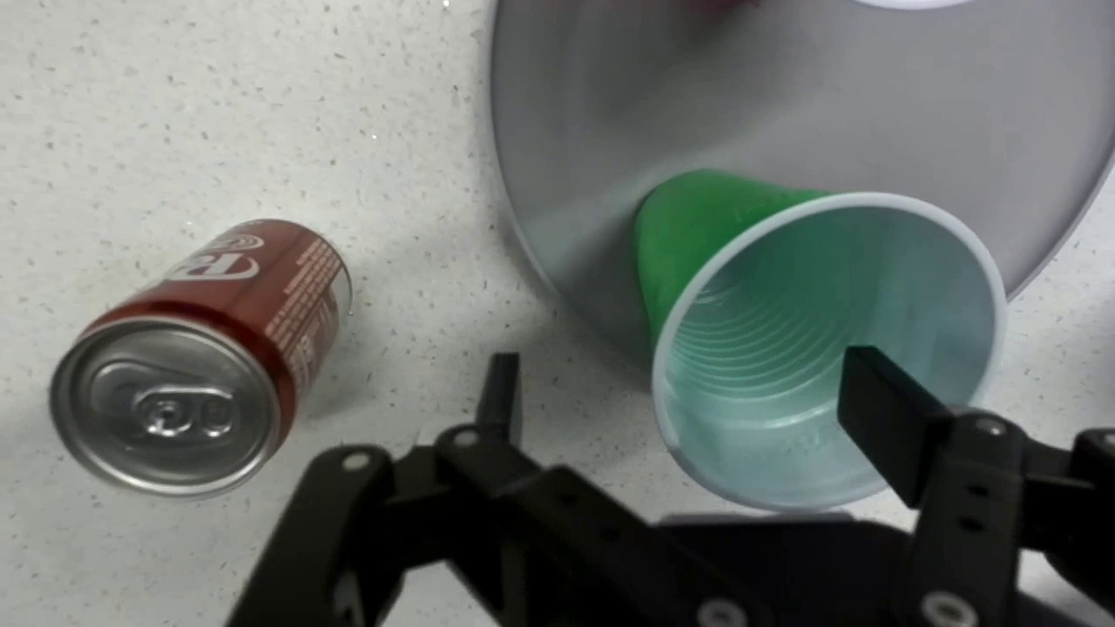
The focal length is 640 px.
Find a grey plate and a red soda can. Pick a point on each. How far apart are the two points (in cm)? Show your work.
Grey plate: pixel (942, 105), depth ~ 26.4 cm
Red soda can: pixel (187, 371), depth ~ 15.9 cm
Offset in the image plane ~ 27.1 cm
Depth offset = 26.4 - 15.9 = 10.5 cm
Distance = sqrt(offset in the image plane**2 + depth offset**2) = sqrt(27.1**2 + 10.5**2) = 29.1 cm
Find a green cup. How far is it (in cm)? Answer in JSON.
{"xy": [791, 275], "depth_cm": 24.3}
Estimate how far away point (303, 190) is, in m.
0.247
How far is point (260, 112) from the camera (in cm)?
23.5
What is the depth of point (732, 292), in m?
0.268
